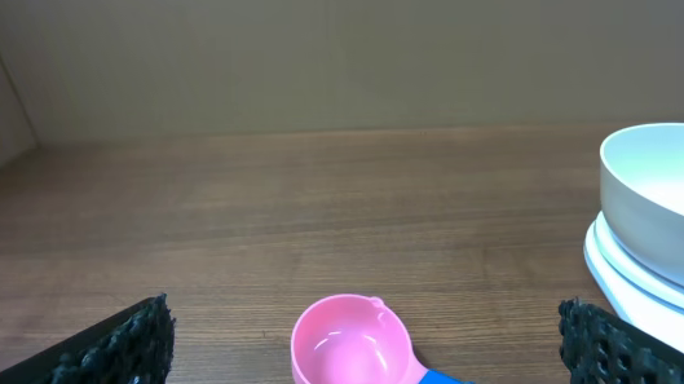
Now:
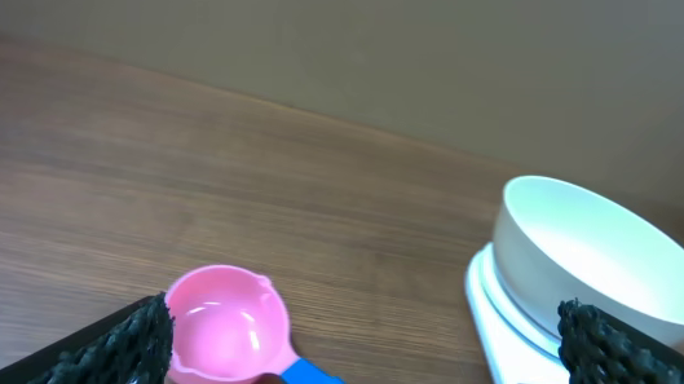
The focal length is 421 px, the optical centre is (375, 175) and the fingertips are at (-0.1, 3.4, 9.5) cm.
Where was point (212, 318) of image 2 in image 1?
[339, 347]
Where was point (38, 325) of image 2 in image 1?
[197, 379]
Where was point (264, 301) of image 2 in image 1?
[382, 321]
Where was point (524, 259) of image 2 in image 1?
[640, 218]
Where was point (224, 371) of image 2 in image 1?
out of view
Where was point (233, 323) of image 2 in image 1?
[358, 348]
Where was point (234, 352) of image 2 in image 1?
[366, 375]
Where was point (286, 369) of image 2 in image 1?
[418, 383]
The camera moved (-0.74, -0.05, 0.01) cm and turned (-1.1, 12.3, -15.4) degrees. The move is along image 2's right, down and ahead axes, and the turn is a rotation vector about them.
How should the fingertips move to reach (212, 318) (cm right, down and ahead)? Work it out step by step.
Same point in image 1: (339, 347)
Lens distortion: small
Corrected for the turn = (339, 347) rotated by (1.1, -12.3, 15.4) degrees = (200, 318)
Parallax in x = 200 - 212 = -12 px
Pixels from centre = 200 - 375 = -175 px
Depth = (focal length * move right - pixels from centre * move ahead) / parallax = (421 * (-0.74) - (-175) * 0.01) / (-12) = (-311.54 - (-1.75)) / (-12) = -309.79 / (-12) = 25.8 cm
Right of the camera = (x - centre x) * depth / focal length = (212 - 375) * 25.8 / 421 = -10.0 cm
Down from the camera = (y - centre y) * depth / focal length = (318 - 175) * 25.8 / 421 = 8.8 cm
Offset = (right, down, depth) - fingertips = (-10.0, 8.8, 25.8) - (-0.1, 3.4, 9.5) = (-9.9, 5.4, 16.3) cm
Would closing now pinch that exact spot? no
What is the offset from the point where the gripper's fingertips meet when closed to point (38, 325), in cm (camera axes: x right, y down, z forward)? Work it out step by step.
Same point in image 1: (197, 379)
Lens distortion: small, but there's too little parallax to triangulate reliably
Estimated depth ≈ 24.4 cm
Right of the camera ≈ -19.9 cm
Down from the camera ≈ 8.8 cm
Offset = (right, down, depth) - fingertips = (-19.9, 8.8, 24.4) - (-0.1, 3.4, 9.5) = (-19.8, 5.4, 14.9) cm
Would closing now pinch that exact spot? no
